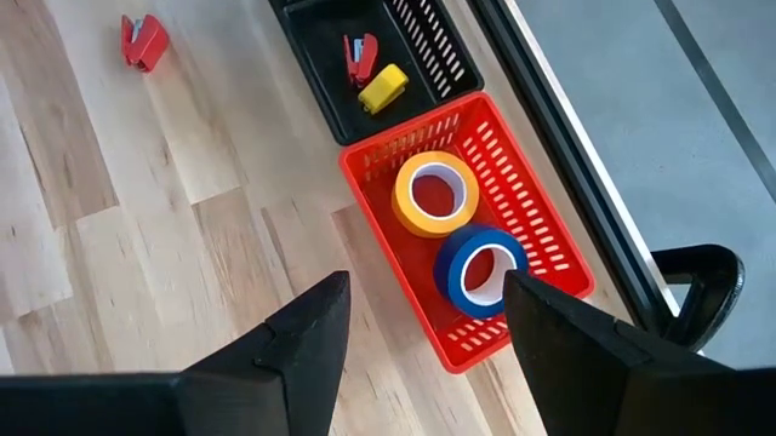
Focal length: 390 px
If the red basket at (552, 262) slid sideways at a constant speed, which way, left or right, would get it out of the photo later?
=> left
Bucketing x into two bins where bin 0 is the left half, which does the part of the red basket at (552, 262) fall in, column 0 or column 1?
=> column 1
